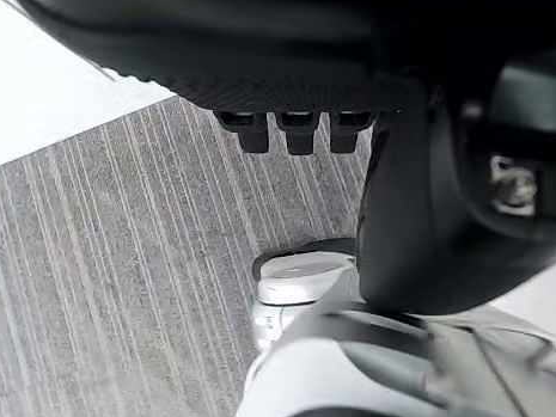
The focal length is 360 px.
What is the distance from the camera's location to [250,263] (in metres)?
0.59

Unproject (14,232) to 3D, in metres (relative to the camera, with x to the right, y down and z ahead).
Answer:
(-0.458, 0.043, 0.670)

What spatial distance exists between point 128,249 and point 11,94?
0.27m

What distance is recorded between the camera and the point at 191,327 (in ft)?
1.97

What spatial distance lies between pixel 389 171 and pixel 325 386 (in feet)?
0.15

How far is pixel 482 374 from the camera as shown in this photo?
0.217 feet

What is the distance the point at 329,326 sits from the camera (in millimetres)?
85

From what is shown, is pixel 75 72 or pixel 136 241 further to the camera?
pixel 136 241

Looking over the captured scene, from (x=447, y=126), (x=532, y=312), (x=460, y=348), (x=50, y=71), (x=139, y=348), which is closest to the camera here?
(x=447, y=126)

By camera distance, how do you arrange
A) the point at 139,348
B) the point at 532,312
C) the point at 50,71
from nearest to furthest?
the point at 532,312
the point at 50,71
the point at 139,348

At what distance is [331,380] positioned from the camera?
7.0 centimetres

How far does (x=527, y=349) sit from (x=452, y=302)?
0.145ft

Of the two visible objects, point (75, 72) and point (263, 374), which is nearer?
point (263, 374)

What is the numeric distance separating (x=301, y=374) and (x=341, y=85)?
58 mm

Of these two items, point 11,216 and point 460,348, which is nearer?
point 460,348

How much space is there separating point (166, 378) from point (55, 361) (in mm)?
198

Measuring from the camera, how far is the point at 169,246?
0.62m

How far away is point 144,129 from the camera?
645 mm

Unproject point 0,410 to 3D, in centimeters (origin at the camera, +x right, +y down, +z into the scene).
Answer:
(-47.5, 34.8, 64.5)

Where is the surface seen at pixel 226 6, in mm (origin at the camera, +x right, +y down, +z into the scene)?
(-6, -26, 48)

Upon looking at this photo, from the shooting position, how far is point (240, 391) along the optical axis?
1.892ft

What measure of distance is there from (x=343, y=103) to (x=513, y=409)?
6.6 centimetres

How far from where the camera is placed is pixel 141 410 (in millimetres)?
603
